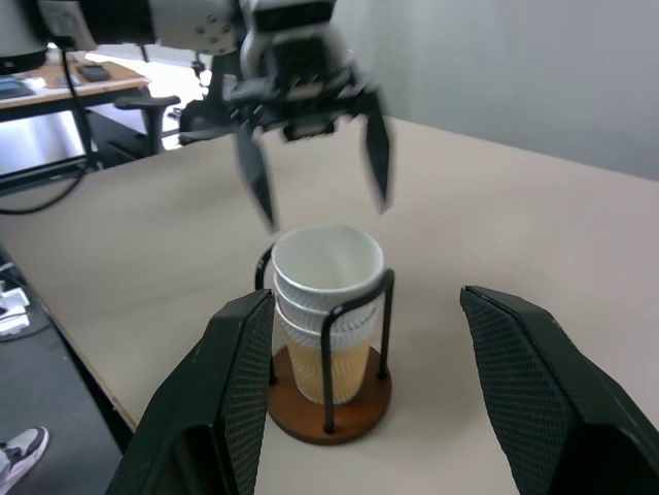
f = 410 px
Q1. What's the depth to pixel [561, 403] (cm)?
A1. Roughly 6.2 cm from the viewpoint.

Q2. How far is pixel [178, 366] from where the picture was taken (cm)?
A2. That's 6.9 cm.

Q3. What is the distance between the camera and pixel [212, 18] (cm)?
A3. Around 29.4 cm.

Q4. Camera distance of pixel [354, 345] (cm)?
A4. It's about 26.3 cm away.

